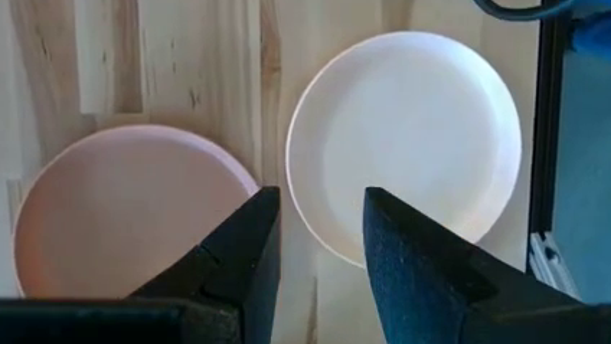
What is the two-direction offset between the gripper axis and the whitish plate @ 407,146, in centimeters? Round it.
9 to the right / 9 down

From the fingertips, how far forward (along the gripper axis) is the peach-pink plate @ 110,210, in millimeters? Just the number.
212

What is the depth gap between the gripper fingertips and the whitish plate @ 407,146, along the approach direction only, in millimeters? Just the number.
251

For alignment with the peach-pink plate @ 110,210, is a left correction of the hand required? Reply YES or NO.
YES

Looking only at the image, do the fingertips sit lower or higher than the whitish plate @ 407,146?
lower

